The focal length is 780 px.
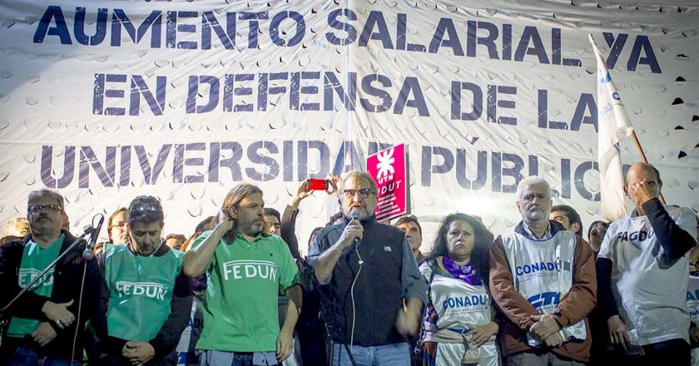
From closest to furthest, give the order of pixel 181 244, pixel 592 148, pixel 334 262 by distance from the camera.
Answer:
pixel 334 262, pixel 181 244, pixel 592 148

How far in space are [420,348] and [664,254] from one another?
4.46 ft

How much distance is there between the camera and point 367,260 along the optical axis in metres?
3.77

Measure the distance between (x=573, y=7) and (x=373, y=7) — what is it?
166 centimetres

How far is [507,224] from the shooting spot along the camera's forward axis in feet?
18.6

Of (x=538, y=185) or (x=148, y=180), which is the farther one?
(x=148, y=180)

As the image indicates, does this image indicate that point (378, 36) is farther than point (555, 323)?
Yes

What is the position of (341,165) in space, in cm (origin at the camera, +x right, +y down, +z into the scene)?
(-6, -12, 559)

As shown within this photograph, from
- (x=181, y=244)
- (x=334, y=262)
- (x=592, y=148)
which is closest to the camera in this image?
(x=334, y=262)

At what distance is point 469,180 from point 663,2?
2289 mm

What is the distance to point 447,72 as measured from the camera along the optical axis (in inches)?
235

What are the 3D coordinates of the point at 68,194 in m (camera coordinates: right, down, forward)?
(-2.02, 0.08, 5.60)

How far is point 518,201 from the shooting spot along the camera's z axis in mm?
4156

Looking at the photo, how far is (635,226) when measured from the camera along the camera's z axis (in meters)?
4.19

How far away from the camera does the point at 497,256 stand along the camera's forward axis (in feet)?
13.2

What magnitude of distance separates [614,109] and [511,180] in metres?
1.00

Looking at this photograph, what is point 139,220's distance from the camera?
3809 mm

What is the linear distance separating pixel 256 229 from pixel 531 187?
1452 mm

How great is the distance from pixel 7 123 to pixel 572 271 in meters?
4.15

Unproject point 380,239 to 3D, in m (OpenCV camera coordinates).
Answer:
(0.15, 0.28, 3.83)

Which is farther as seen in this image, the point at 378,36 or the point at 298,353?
the point at 378,36

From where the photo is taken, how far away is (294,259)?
4273 millimetres

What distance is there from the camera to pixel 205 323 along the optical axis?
142 inches
